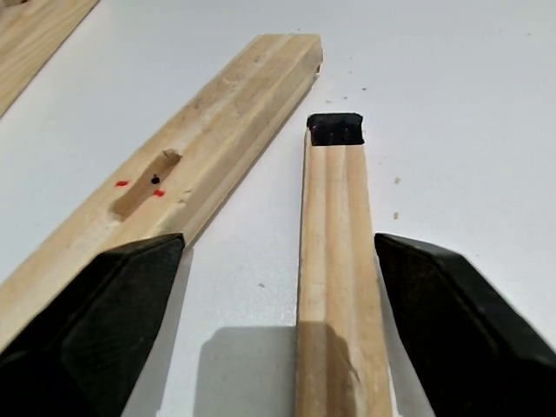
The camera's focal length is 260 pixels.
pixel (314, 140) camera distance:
10.9 cm
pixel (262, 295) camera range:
9.3 cm
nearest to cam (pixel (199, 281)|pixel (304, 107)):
pixel (199, 281)
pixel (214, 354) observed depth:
8.5 cm
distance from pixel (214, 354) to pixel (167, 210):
5.0 cm
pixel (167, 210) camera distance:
9.2 cm
